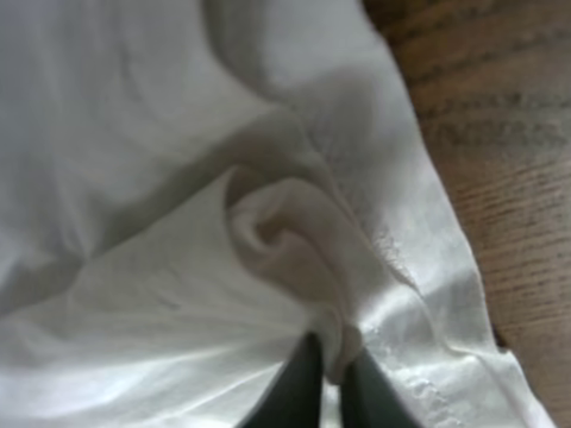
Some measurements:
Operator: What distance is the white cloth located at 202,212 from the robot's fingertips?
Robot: 46 millimetres.
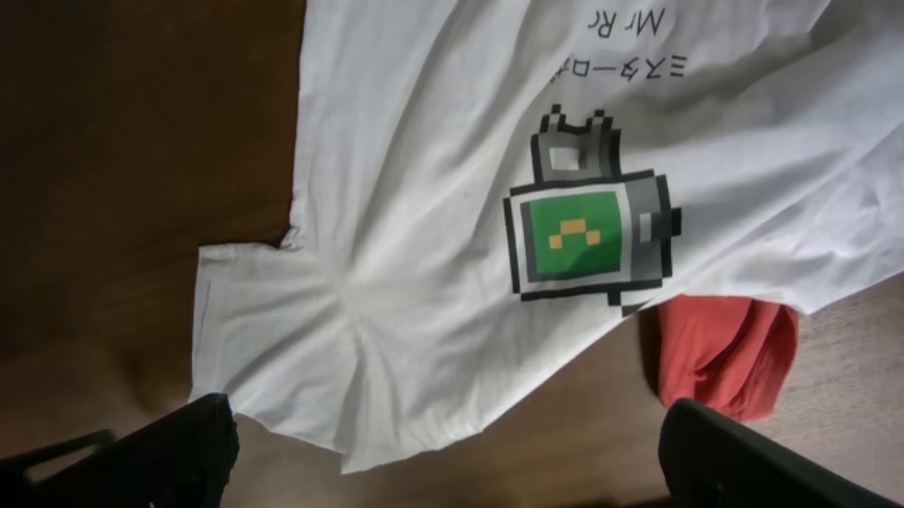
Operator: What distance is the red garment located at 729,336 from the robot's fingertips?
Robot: 324 millimetres.
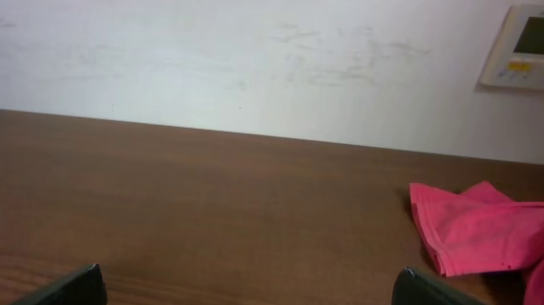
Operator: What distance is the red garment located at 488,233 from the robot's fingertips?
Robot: 363 millimetres.
